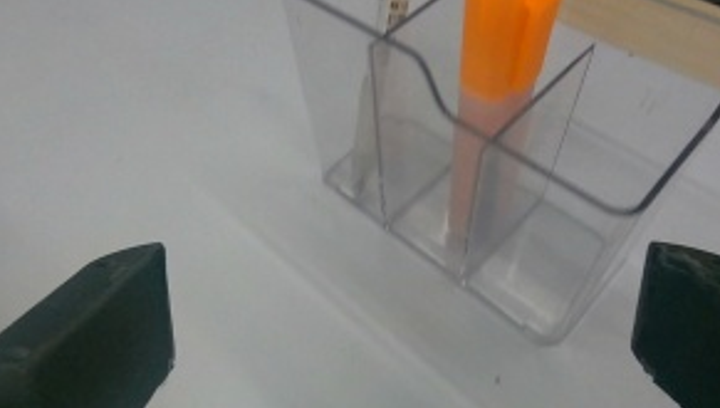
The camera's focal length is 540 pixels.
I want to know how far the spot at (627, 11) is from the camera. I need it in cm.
16.0 cm.
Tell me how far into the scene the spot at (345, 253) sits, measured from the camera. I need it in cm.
22.9 cm.
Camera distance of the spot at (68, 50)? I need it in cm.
32.6 cm.
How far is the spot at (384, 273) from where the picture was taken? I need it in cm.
22.2 cm.
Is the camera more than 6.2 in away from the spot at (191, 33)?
Yes.
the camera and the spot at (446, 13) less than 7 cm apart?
No.
